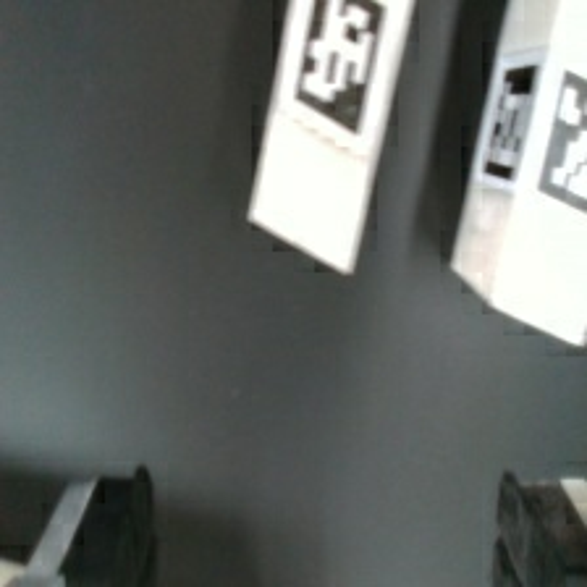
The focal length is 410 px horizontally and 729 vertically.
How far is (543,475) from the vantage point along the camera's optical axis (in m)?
0.17

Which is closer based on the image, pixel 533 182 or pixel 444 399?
pixel 533 182

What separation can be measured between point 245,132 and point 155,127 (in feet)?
0.10

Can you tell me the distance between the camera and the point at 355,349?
0.512ft

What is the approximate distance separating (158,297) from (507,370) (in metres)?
0.13

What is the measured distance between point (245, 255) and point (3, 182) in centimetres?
8.3

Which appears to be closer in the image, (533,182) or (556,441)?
(533,182)

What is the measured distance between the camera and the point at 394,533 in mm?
167

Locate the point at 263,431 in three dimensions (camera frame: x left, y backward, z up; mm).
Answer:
(13, -158, -31)

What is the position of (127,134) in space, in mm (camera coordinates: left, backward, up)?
(58, -142, 30)

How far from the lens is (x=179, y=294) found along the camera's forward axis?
15.0cm

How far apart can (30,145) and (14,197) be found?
0.01m

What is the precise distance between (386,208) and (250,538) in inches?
3.51

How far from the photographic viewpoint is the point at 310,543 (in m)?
0.17

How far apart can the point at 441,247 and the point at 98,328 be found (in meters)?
0.13

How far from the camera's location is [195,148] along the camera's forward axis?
0.472 ft

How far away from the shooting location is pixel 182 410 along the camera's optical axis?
0.16m

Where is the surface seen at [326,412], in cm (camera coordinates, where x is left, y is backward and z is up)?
(-1.1, -15.9, -2.7)

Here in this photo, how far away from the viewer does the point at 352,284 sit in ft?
0.50

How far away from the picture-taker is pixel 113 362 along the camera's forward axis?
0.15 m

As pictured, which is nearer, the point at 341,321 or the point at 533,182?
the point at 533,182
